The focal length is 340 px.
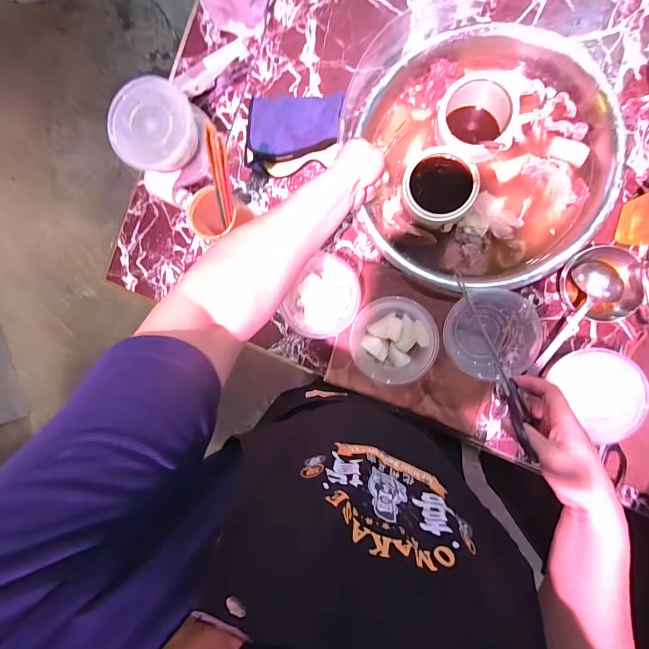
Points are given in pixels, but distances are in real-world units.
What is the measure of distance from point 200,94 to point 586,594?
2.915 feet

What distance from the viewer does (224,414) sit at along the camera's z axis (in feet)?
4.82

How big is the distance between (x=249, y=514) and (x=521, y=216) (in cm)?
61.6

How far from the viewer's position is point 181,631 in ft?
0.56

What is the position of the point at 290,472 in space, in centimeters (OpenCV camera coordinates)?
(-2.7, 12.5, 29.9)

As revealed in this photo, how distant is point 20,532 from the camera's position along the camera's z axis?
0.17 meters

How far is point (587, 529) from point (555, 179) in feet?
1.74

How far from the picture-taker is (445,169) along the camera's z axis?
0.57 m

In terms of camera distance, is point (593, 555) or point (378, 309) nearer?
point (593, 555)

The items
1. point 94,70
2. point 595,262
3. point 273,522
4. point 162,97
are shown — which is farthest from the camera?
point 94,70

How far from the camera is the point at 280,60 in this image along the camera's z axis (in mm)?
624

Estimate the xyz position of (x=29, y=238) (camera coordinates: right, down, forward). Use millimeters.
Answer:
(-1258, -374, 1567)

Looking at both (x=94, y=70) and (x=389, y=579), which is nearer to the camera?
(x=389, y=579)

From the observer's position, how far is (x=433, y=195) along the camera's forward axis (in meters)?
0.57

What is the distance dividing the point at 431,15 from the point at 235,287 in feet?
2.00

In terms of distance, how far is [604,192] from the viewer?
51.9 centimetres

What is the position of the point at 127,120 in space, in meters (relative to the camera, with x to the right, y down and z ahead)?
(-0.307, -0.325, 0.556)

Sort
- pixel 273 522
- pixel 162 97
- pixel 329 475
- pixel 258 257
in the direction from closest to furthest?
pixel 273 522 < pixel 329 475 < pixel 258 257 < pixel 162 97

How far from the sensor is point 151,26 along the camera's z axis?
1.60 meters

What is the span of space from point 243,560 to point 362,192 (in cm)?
40.7

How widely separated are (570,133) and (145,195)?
791 mm

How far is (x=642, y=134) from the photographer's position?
0.50m
